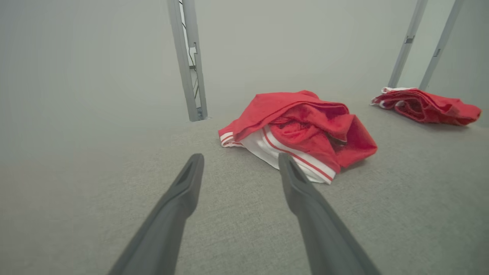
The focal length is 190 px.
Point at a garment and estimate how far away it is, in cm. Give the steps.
Position in the image: (301, 126)
Endpoints: (244, 111), (367, 157)
Span in the image = sqrt((367 - 244)^2 + (157 - 111)^2) = 131 px
True span: about 17.9 cm
Distance from the camera = focal length * true span / span in the image = 190 * 17.9 / 131 = 26.0 cm
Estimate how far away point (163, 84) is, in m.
0.603
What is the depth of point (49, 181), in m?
0.261
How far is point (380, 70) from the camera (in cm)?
88.2
